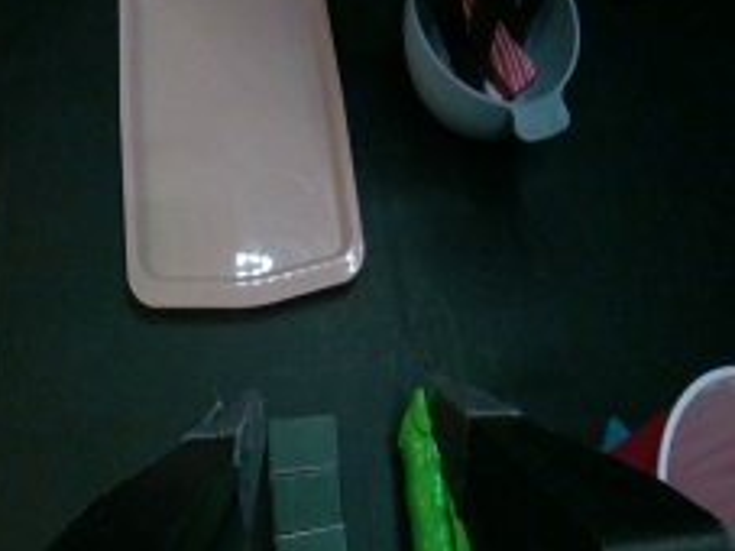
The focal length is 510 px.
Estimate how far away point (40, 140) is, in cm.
30.2
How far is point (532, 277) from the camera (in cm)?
32.3
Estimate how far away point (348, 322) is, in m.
0.296
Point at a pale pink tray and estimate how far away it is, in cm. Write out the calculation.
Pixel: (234, 121)
Edges: (122, 131), (345, 117)
Size in pixels = sqrt((345 - 122)**2 + (131 - 117)**2) = 223 px
True size ~ 13.7 cm
Distance = focal length * true size / size in pixels = 510 * 13.7 / 223 = 31.3 cm
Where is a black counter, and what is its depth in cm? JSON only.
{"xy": [40, 390], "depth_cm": 26.1}
